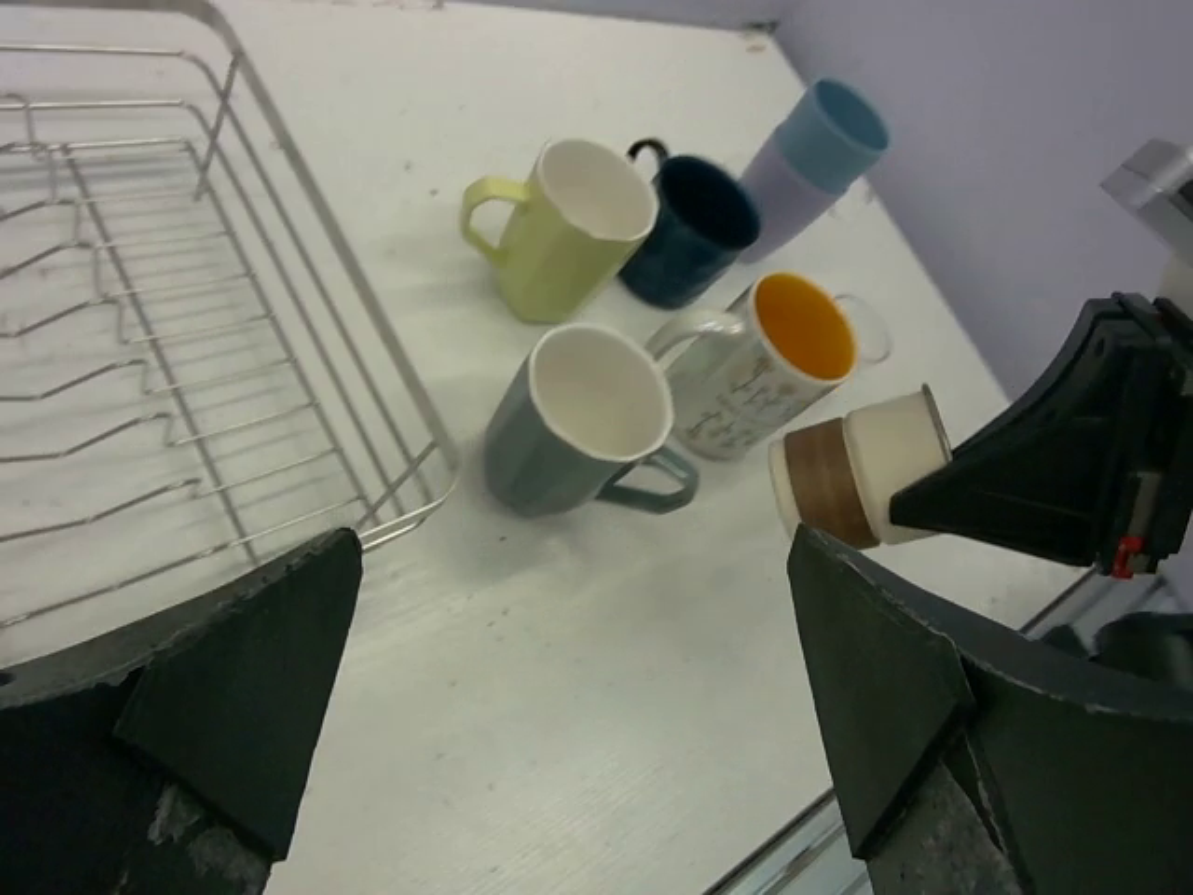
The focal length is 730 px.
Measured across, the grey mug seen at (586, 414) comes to 10.0 centimeters.
